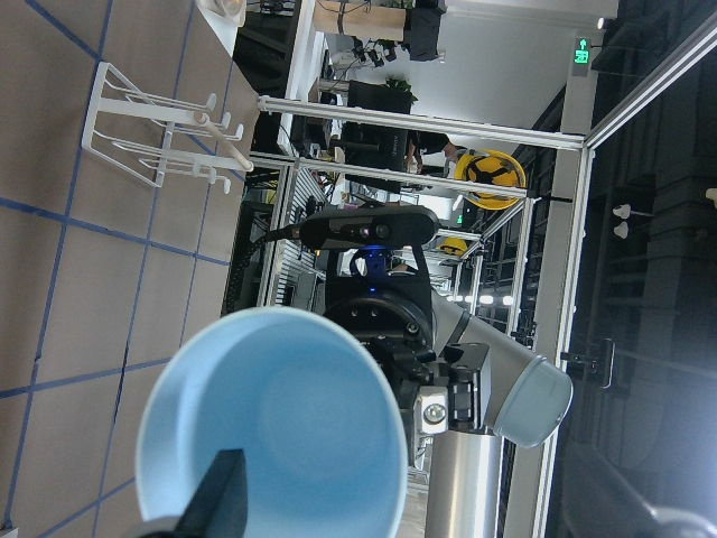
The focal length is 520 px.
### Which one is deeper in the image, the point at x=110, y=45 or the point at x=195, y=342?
The point at x=110, y=45

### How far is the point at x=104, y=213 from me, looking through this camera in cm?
82.8 cm

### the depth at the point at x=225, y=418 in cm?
20.1 cm

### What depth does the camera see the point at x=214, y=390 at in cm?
19.6 cm

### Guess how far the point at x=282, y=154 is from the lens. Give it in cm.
208.1 cm

